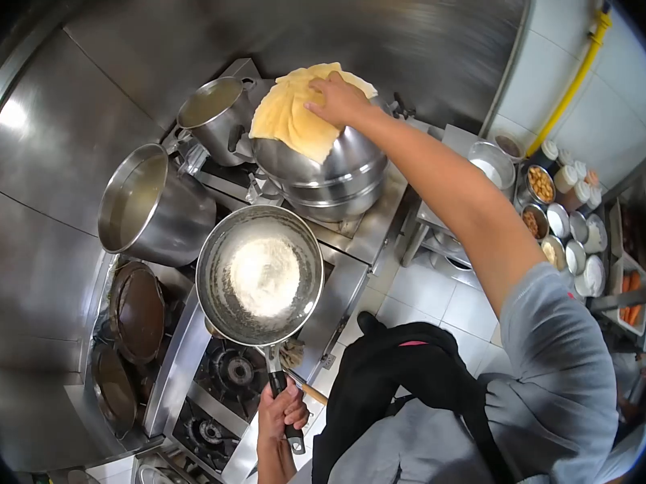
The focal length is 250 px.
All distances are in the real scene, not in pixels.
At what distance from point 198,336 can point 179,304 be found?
0.474ft

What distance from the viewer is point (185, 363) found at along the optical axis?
2.613ft

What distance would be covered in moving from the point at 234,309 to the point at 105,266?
2.495ft

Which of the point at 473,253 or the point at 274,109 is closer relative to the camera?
the point at 473,253

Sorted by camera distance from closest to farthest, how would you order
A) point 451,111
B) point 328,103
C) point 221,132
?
1. point 328,103
2. point 221,132
3. point 451,111

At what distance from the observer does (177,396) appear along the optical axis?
78.0 cm

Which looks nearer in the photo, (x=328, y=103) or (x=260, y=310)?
(x=328, y=103)

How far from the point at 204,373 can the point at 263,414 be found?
640mm

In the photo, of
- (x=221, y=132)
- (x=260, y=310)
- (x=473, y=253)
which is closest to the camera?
(x=473, y=253)

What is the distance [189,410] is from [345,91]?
121.3cm

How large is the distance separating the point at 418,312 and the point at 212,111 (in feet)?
4.512

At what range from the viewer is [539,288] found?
0.164 metres

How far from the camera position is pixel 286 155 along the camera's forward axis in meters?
0.623

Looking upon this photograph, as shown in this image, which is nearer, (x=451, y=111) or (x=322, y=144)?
(x=322, y=144)

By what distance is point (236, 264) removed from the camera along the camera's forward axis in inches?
20.78

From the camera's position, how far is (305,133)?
0.512 meters

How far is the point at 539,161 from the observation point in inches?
23.53

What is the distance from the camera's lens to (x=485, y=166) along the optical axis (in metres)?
0.694

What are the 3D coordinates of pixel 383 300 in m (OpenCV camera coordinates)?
(0.360, 0.345, 1.408)

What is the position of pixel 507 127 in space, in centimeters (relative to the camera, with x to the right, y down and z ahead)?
(64.8, -40.8, 62.3)

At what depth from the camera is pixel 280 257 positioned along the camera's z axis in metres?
0.521

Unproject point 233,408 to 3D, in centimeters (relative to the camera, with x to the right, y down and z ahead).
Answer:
(-34.0, 63.8, 75.1)

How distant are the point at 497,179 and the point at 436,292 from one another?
78.8cm
